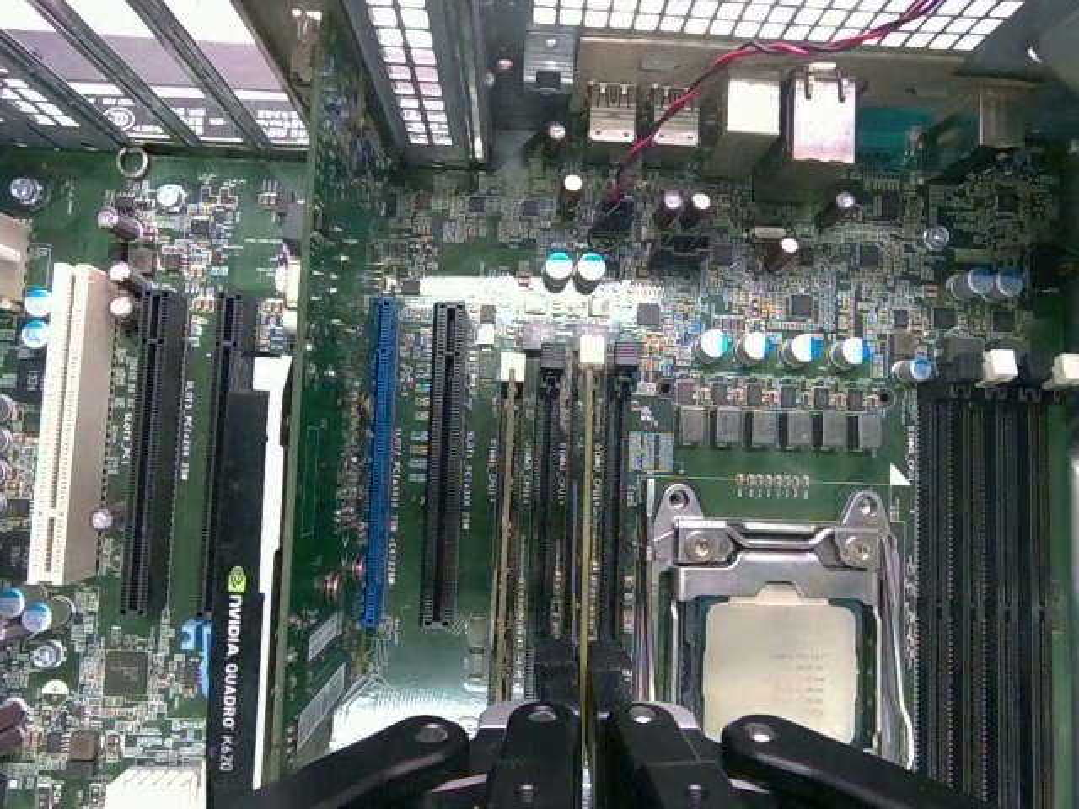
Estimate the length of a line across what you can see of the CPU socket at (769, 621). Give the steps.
Actual size ≈ 7.3 cm
Edges: (645, 617), (896, 627)
Size in the image = √((896 − 645)² + (627 − 617)²) = 251 px
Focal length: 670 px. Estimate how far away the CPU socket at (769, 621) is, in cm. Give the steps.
Distance from the camera = focal length × actual size / size in the image = 670 × 7.3 / 251 = 19.5 cm
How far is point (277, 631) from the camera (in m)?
0.121
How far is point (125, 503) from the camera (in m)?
0.186
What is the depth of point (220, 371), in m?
0.183
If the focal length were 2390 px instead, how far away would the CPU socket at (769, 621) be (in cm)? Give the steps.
Distance from the camera = focal length × actual size / size in the image = 2390 × 7.3 / 251 = 69.5 cm
